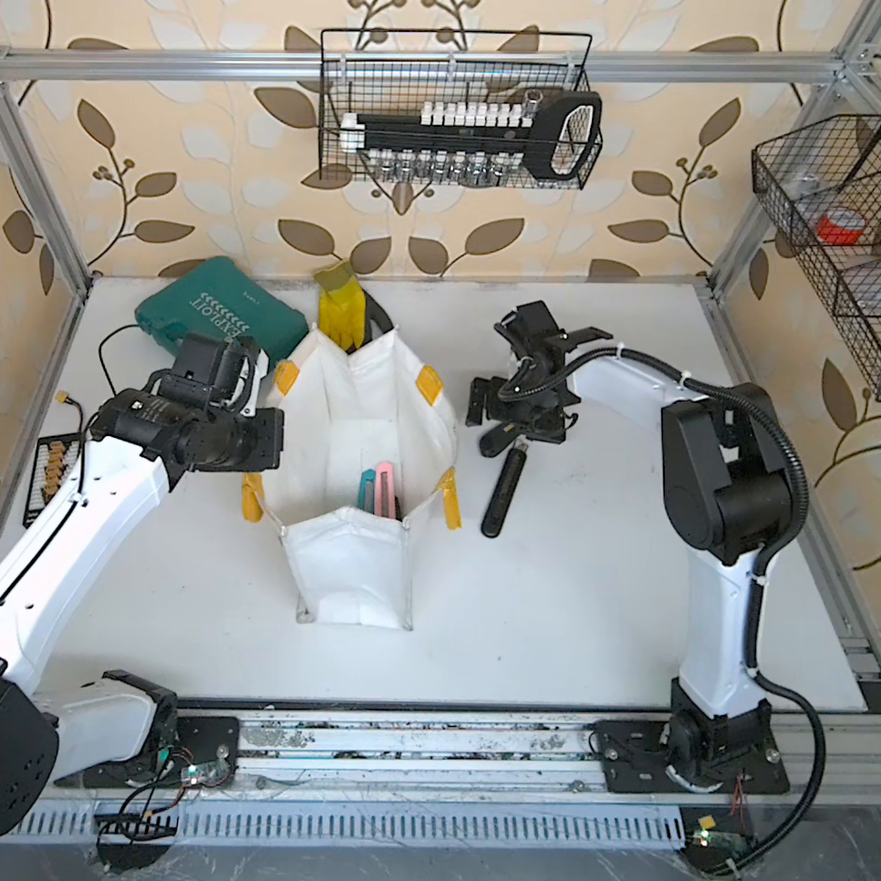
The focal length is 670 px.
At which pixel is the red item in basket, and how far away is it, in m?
(827, 231), 0.821 m
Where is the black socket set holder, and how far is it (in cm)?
(481, 140), 86.0 cm
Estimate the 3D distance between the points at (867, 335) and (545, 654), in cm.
50.3
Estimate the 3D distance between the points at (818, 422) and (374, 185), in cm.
77.4
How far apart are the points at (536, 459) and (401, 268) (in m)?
0.44
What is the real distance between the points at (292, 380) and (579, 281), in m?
0.66
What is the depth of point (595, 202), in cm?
113.2
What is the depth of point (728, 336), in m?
1.19
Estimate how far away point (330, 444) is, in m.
1.01
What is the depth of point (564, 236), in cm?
118.8
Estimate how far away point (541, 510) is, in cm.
95.2
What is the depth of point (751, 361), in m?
1.17
